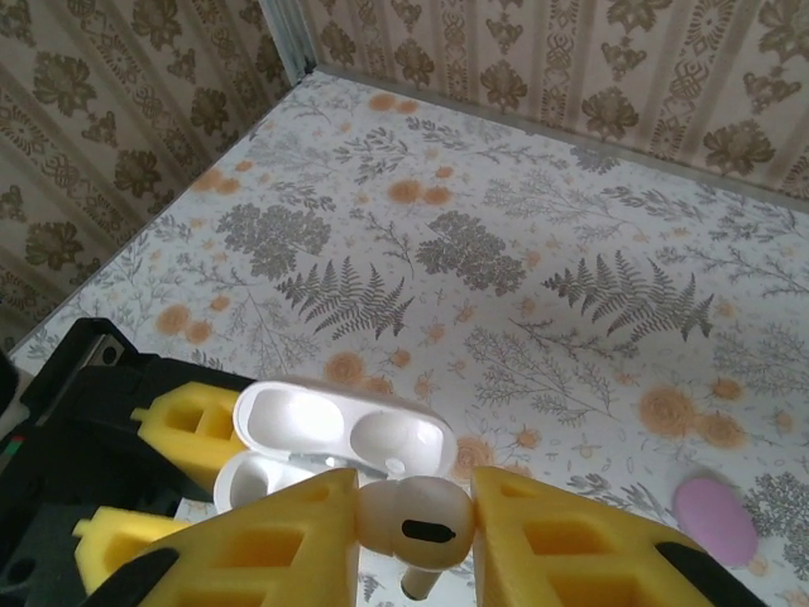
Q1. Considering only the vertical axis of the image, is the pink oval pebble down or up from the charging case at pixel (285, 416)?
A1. Down

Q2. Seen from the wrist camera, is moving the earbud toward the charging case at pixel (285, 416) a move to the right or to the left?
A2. Left

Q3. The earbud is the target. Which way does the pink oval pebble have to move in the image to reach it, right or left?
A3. Left

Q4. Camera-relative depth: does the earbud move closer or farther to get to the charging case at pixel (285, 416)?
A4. Farther

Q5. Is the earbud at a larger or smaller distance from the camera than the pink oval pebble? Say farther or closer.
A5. Closer

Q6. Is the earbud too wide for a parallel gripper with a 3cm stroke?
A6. Nope

